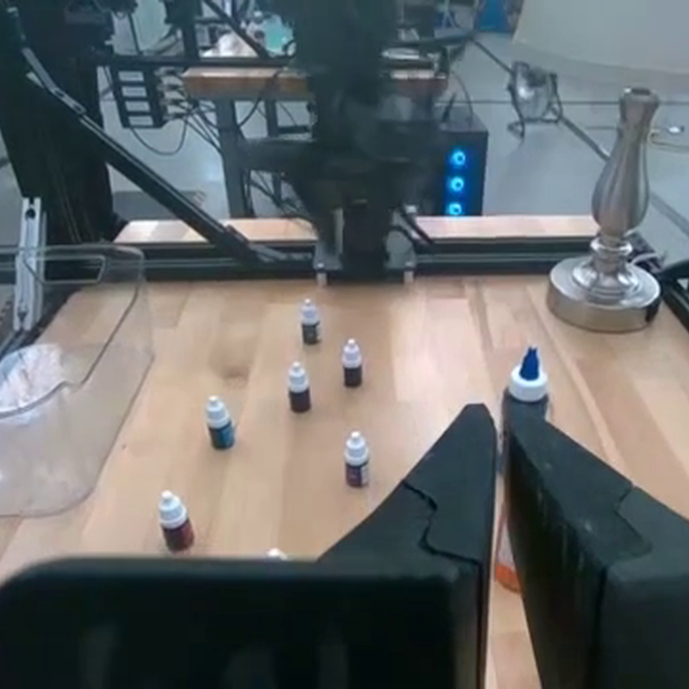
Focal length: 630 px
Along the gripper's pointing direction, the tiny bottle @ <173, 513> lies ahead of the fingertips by 0.259 m.
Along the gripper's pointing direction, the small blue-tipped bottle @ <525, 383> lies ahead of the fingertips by 0.324 m.
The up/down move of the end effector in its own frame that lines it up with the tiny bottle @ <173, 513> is 0.203 m down.
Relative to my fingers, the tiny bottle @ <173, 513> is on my left.
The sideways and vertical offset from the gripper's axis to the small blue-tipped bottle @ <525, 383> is 0.056 m to the right and 0.135 m down.
